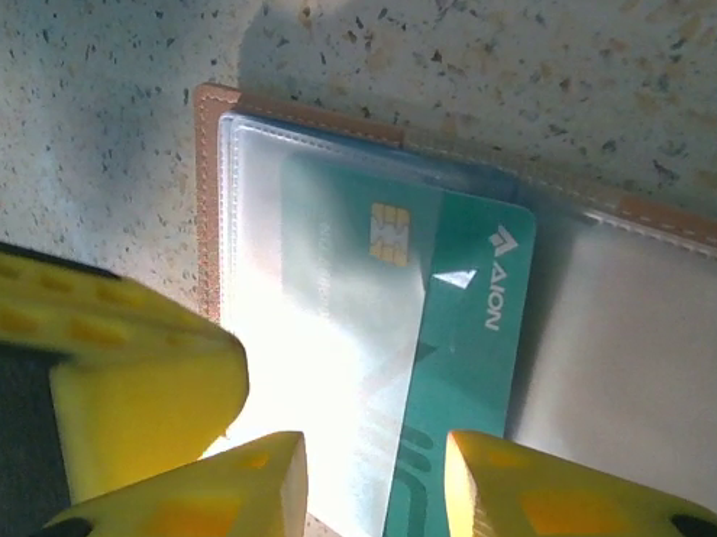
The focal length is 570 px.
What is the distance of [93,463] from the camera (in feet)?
0.287

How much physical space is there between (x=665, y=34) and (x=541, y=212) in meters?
0.032

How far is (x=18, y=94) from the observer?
0.207 m

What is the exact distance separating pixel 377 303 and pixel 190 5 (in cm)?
8.9

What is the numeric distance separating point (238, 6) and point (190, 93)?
1.14 inches

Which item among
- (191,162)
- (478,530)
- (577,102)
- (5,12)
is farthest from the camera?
(5,12)

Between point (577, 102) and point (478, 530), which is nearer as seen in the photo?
point (478, 530)

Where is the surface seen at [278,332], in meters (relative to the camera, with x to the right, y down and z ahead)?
(-0.019, 0.015, 0.134)

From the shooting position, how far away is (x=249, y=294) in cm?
13.7

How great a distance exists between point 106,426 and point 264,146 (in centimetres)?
6.1

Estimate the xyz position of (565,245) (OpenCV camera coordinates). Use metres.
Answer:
(0.035, -0.004, 0.096)

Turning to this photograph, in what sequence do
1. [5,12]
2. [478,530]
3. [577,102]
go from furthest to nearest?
[5,12], [577,102], [478,530]

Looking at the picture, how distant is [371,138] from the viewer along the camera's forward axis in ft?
0.368

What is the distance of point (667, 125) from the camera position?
0.273ft

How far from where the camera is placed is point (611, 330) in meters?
0.093

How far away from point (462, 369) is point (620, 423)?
0.091 ft

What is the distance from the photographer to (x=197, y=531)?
74mm

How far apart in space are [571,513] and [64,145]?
0.194 meters

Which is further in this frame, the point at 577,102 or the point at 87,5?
the point at 87,5

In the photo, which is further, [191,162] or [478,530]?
[191,162]

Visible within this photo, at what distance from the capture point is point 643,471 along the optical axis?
3.69 inches

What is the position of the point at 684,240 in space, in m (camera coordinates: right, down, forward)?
(0.050, -0.004, 0.086)

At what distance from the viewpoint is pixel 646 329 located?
3.60 inches
